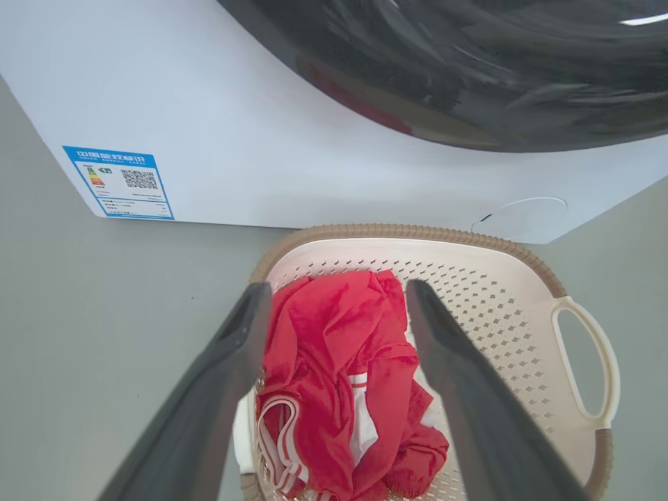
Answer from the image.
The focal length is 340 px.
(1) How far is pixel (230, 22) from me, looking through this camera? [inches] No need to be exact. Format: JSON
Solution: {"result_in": 7}
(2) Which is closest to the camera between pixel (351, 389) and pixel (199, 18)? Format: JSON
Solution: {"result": "pixel (199, 18)"}
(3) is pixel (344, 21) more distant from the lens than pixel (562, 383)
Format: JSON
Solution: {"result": false}
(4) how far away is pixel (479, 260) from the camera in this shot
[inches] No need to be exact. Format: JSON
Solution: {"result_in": 14}
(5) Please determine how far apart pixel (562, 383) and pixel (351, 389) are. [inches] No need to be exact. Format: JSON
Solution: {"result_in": 8}
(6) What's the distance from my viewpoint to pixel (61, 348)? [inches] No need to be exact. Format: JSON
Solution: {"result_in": 12}
